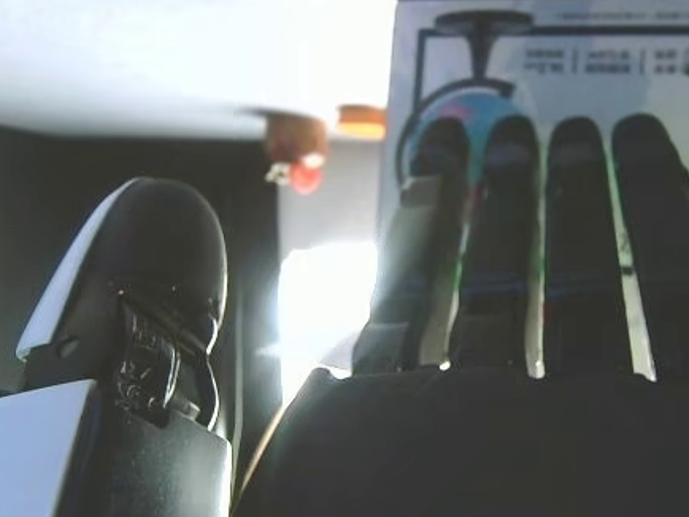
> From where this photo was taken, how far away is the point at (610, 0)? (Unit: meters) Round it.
0.20 meters.
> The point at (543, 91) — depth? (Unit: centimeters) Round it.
21 centimeters.
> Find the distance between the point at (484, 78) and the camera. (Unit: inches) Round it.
9 inches.
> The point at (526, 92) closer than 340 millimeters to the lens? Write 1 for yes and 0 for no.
1
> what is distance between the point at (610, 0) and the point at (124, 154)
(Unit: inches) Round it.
29 inches.
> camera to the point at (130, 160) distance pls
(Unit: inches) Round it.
32 inches.
